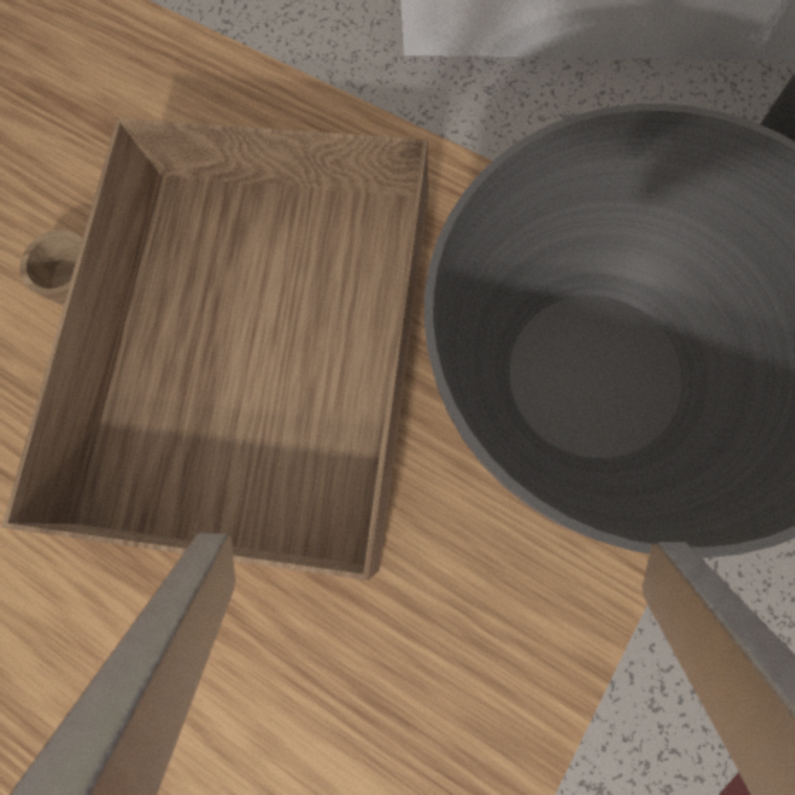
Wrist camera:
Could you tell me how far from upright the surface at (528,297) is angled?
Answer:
40 deg
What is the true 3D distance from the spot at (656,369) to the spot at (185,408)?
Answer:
24.7 centimeters
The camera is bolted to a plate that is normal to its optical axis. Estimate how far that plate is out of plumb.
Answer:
76 deg
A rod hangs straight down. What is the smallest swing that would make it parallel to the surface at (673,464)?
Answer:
36 deg
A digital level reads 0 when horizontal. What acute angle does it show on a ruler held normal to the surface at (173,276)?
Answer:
90 deg
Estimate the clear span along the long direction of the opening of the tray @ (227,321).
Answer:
20.3 centimeters
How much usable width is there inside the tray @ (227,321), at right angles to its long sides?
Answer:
15.7 centimeters
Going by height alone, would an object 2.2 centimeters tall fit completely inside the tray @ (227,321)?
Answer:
yes
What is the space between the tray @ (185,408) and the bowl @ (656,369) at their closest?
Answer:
1.9 centimeters
